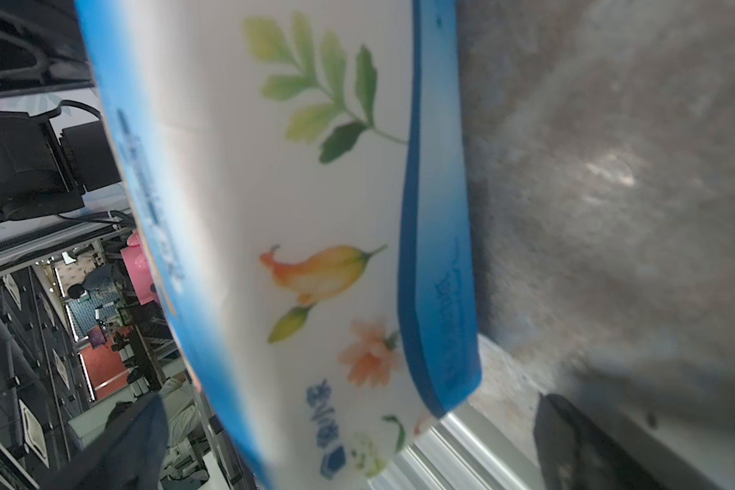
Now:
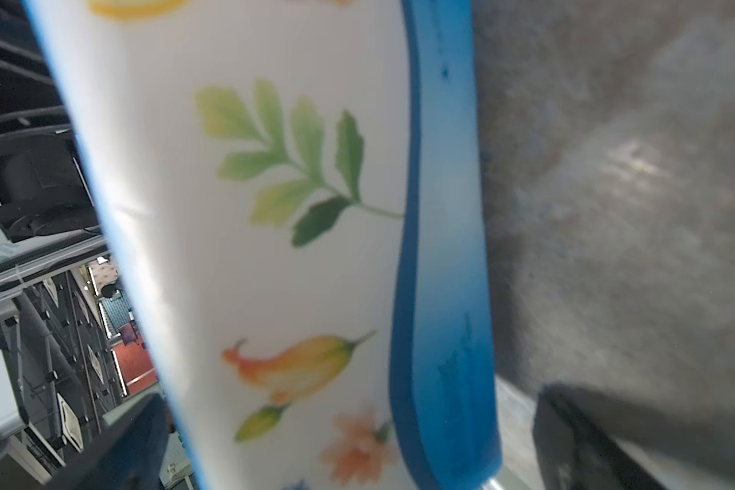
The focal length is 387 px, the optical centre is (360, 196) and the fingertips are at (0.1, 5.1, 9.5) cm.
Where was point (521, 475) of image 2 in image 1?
[496, 422]
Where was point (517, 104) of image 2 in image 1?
[479, 61]
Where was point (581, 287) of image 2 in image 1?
[532, 222]
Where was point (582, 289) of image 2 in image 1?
[533, 224]
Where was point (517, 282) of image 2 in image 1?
[479, 226]
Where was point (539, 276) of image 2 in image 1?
[498, 218]
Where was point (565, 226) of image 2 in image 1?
[519, 168]
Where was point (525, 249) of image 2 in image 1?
[486, 194]
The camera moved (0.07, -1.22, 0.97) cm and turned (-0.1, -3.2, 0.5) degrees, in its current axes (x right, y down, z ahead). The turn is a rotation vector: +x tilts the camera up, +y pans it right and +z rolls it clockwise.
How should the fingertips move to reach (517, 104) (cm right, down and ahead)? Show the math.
Match in image 1: (479, 61)
Lens distortion: small
With the camera's turn undone = (479, 61) rotated by (0.1, 3.2, -0.5) degrees = (502, 57)
Parallax in y = 57 - 104 = -47 px
Pixels from centre = 57 - 196 = -139 px
Depth = (focal length × move down - pixels from centre × move ahead) / parallax = (387 × (-1.22) - (-139) × 0.97) / (-47) = (-472.14 - (-134.83)) / (-47) = -337.31 / (-47) = 7.2 cm
Right of the camera = (x - centre x) × depth / focal length = (517 - 360) × 7.2 / 387 = 2.9 cm
Down from the camera = (y - centre y) × depth / focal length = (104 - 196) × 7.2 / 387 = -1.7 cm
From the fingertips = (right, down, depth) - fingertips = (2.9, -1.7, 7.2) - (0.1, 5.1, 9.5) = (2.8, -6.8, -2.3) cm
Between the fingers? no
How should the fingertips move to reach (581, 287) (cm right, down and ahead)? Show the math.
Match in image 1: (532, 222)
Lens distortion: small
With the camera's turn undone = (532, 222) rotated by (0.1, 3.2, -0.5) degrees = (559, 220)
Parallax in y = 220 - 287 = -67 px
Pixels from centre = 220 - 196 = 24 px
Depth = (focal length × move down - pixels from centre × move ahead) / parallax = (387 × (-1.22) - 24 × 0.97) / (-67) = (-472.14 - 23.28) / (-67) = -495.42 / (-67) = 7.4 cm
Right of the camera ≈ 4.3 cm
Down from the camera ≈ 1.6 cm
From the fingertips = (right, down, depth) - fingertips = (4.3, 1.6, 7.4) - (0.1, 5.1, 9.5) = (4.2, -3.5, -2.1) cm
Between the fingers? no
